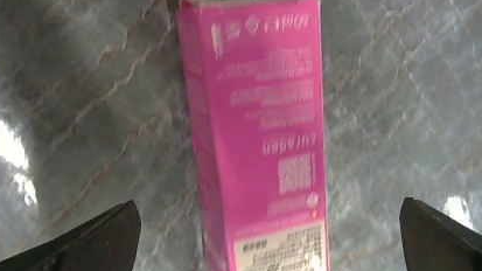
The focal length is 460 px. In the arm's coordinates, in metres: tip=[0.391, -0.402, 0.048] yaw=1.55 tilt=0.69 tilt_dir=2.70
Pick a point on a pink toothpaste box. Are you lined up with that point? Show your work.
Pink toothpaste box: pixel (250, 49)
Going straight down, the gripper lands at: (266, 210)
Gap right in the image ≈ -0.006 m
Gap up in the image ≈ 0.053 m
Image right, in the arm's axes = (cos(yaw), sin(yaw)) = (cos(1.55), sin(1.55)) = (0.021, 1.000)
Image up, in the arm's axes = (-sin(yaw), cos(yaw)) = (-1.000, 0.021)
Move = gap right × image right + gap up × image up = -0.006 × (0.021, 1.000) + 0.053 × (-1.000, 0.021) = (-0.053, -0.005) m
Goal = tip + move = (0.391, -0.402) + (-0.053, -0.005) = (0.338, -0.407) m
Length of the move = √((-0.053)² + (-0.005)²) = 0.053 m
Lined up (within 0.02 m)? 0.053 ≥ 0.02, so no
